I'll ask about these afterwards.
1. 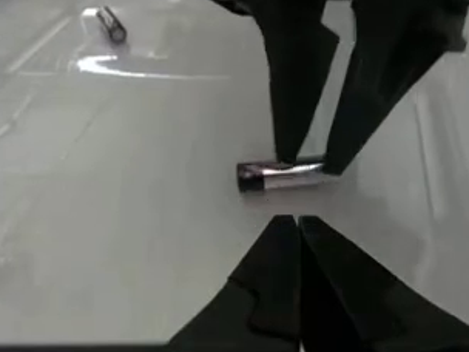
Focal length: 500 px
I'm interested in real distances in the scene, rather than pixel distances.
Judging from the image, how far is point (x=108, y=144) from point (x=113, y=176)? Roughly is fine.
3 centimetres
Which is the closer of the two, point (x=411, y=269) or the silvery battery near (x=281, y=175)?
point (x=411, y=269)
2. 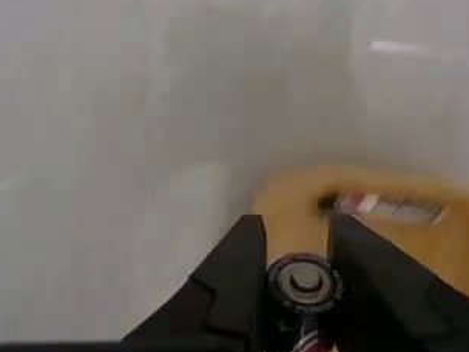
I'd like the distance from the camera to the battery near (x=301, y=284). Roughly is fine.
8 centimetres
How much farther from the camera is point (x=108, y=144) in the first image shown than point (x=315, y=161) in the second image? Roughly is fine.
9 centimetres
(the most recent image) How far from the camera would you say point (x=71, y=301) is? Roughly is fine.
21 centimetres
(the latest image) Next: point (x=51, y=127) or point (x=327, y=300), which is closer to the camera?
point (x=327, y=300)
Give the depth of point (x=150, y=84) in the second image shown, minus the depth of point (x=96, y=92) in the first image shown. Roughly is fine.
-15 centimetres
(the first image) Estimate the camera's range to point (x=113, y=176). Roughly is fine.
27 centimetres
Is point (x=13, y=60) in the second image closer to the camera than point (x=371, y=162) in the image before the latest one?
yep
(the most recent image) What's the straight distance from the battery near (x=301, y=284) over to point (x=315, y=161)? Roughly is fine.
12 centimetres
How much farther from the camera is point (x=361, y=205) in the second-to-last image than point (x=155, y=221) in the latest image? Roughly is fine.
3 centimetres
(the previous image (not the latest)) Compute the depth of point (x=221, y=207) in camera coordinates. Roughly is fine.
24 centimetres
